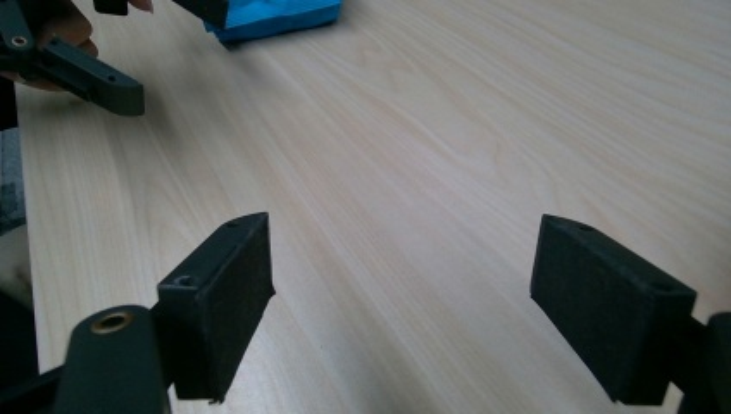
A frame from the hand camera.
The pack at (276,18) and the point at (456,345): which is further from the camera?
pack at (276,18)
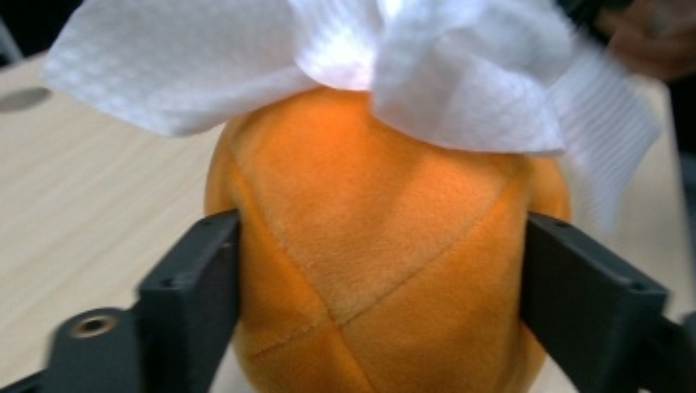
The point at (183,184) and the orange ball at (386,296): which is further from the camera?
point at (183,184)
